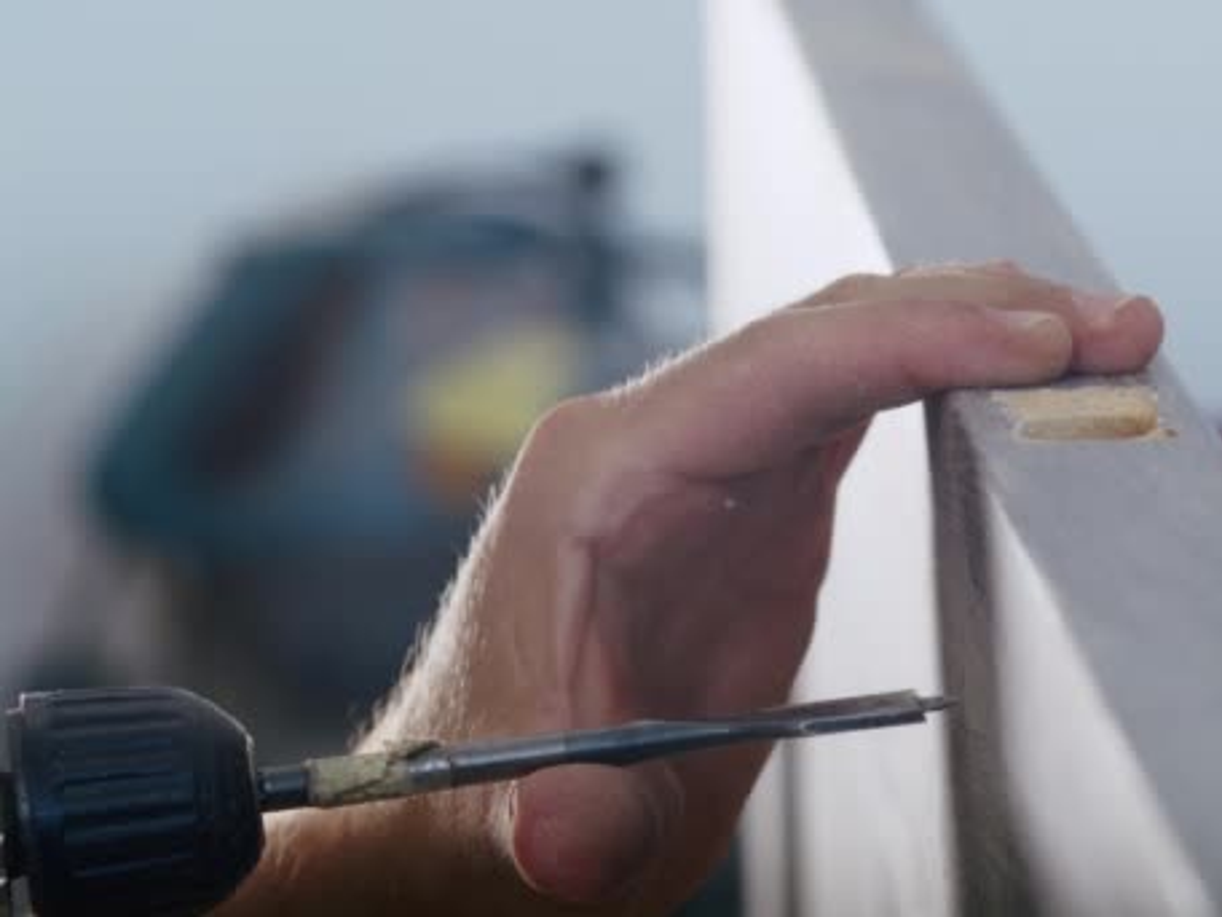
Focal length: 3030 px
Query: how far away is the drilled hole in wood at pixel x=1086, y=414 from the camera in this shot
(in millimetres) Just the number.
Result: 530
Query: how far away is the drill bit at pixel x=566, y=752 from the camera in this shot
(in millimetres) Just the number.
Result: 553
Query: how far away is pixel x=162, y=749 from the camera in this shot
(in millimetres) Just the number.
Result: 542
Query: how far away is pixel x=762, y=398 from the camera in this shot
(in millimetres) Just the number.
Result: 602
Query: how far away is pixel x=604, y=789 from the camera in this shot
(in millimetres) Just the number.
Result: 620
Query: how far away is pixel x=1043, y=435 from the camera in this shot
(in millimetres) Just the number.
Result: 525
